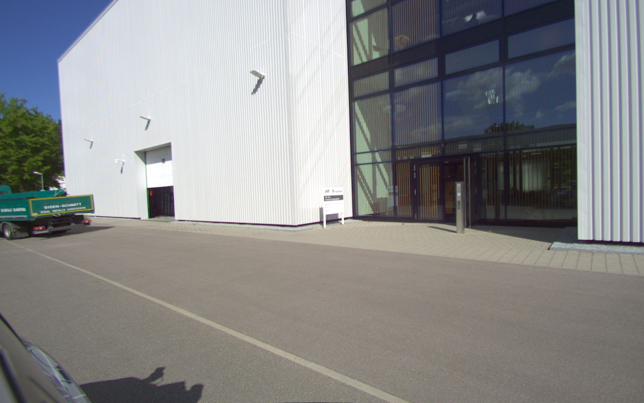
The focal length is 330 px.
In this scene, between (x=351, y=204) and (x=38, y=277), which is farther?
(x=351, y=204)

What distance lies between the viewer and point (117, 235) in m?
14.2

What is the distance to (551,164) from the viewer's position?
1058 centimetres

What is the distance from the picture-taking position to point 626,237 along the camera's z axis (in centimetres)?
669

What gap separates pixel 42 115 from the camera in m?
46.7

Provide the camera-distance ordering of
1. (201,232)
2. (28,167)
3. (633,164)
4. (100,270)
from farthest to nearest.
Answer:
(28,167)
(201,232)
(100,270)
(633,164)

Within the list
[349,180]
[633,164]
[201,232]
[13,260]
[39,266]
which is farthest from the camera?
[349,180]

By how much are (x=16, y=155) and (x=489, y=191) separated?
51824 mm

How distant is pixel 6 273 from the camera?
24.7 ft

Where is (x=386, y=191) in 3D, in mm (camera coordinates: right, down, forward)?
(3377, -434, 16359)

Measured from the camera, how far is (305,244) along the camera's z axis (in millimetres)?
9407

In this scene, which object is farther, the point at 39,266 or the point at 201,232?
the point at 201,232

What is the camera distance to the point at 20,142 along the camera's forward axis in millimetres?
41274

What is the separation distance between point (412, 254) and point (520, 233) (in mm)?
4605

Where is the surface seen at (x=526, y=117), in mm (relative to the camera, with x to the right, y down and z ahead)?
(6836, -2617, 10910)

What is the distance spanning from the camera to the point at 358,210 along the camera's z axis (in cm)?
1569

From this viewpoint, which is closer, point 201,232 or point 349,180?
point 201,232

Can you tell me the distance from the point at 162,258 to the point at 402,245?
19.9 ft

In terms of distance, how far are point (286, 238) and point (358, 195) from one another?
6.30m

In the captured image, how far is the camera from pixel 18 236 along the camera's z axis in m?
14.9

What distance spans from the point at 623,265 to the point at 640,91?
11.1 ft

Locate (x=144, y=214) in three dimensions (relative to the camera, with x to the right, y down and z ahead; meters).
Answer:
(-11.44, 0.91, 22.19)

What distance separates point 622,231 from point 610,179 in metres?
1.04
